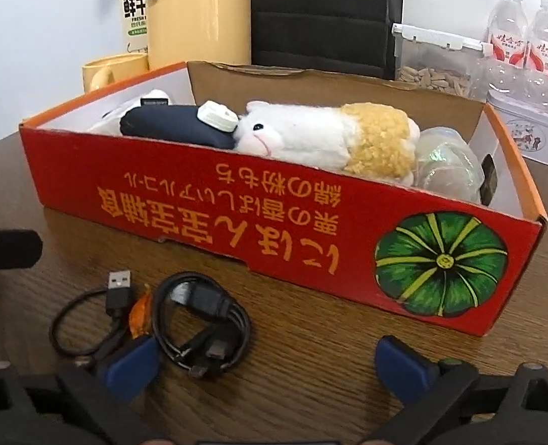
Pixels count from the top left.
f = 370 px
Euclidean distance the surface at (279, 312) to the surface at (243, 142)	10.4 centimetres
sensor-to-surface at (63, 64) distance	89.9 centimetres
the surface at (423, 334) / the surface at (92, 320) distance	16.7 centimetres
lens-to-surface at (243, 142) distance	22.3 centimetres
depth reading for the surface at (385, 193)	14.5 centimetres
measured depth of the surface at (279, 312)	18.1 centimetres
